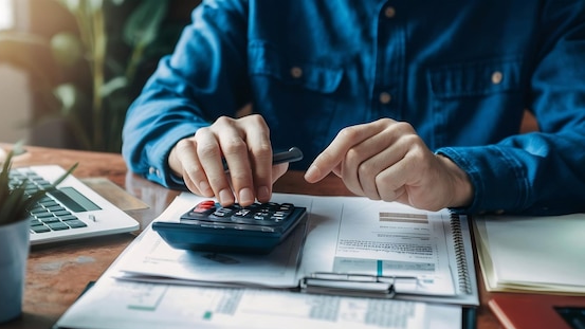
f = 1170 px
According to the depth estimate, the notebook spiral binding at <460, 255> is 38.6 in from the camera.
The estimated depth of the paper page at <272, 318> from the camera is 33.7 in.
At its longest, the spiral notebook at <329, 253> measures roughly 11.4 in.
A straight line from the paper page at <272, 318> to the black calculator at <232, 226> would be 4.7 in long.
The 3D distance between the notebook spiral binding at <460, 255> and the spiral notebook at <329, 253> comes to 4.3 in.
